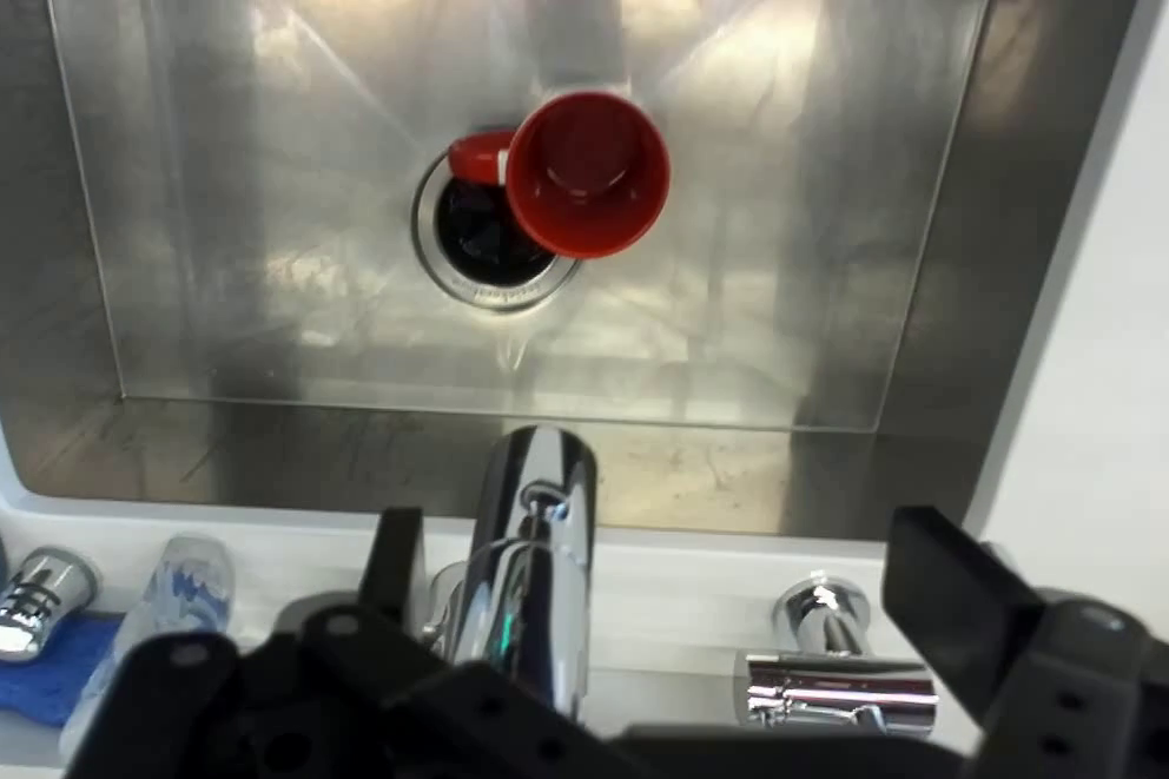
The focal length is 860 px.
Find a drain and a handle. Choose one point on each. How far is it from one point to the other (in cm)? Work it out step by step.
Drain: at (493, 266), depth ≈ 60.6 cm
Handle: at (476, 154), depth ≈ 47.9 cm
Difference across the image ≈ 3.9 cm
Depth difference = 60.6 - 47.9 = 12.7 cm
Straight-line distance = √(difference across the image² + depth difference²) = √(3.9² + 12.7²) = 13.3 cm
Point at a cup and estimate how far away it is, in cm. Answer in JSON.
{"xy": [576, 163], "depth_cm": 54.7}
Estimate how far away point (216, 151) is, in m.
0.575
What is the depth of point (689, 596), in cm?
51.1
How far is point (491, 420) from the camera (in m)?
0.650
